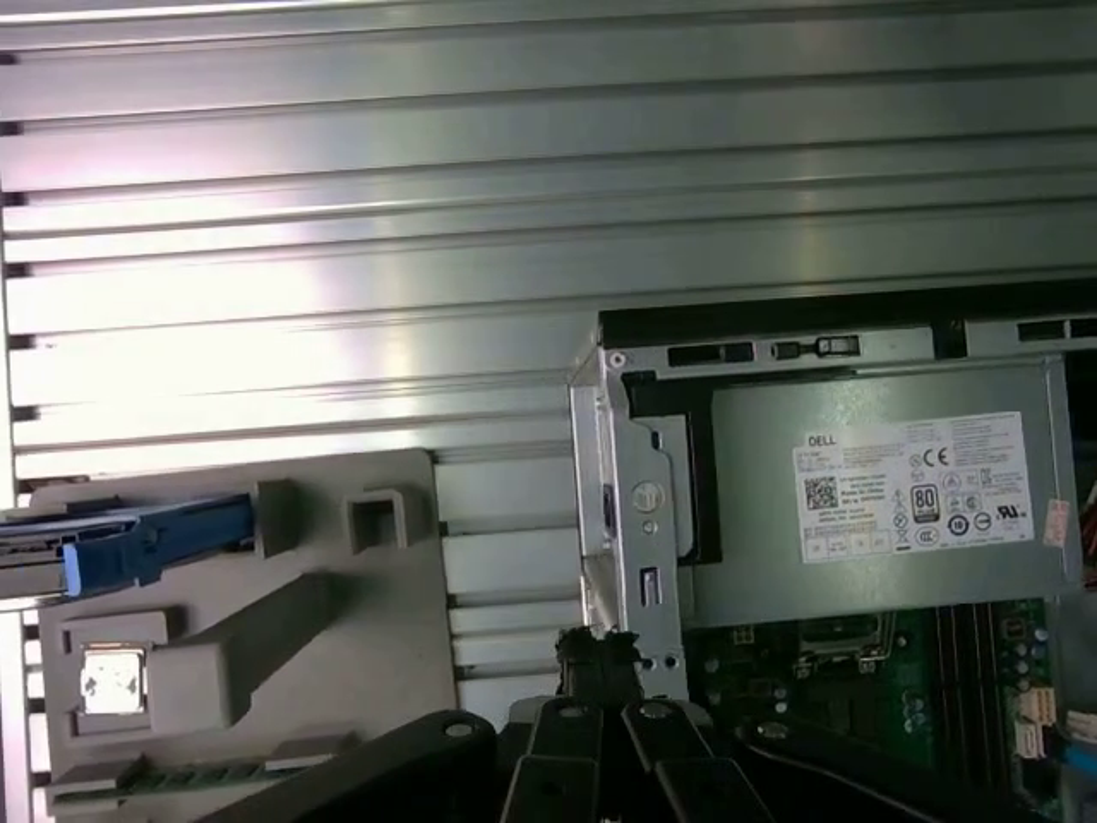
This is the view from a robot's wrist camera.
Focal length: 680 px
If you slide a sheet of paper down over the printed photo from its top edge, which of the disk or the grey fixture gets hidden first?

the disk

If I exchange the positions of the power supply and the disk, which way does the disk travel in this photo, left or right?

right

If the photo is trimmed a little at a time from the bottom, which of the power supply or the grey fixture gets cut off first?

the grey fixture

Which side edge of the image is the power supply not close to, right or left?

left

If a marble started at the disk and rolled straight toward the left edge of the photo, would it cross the photo's centre line?

no

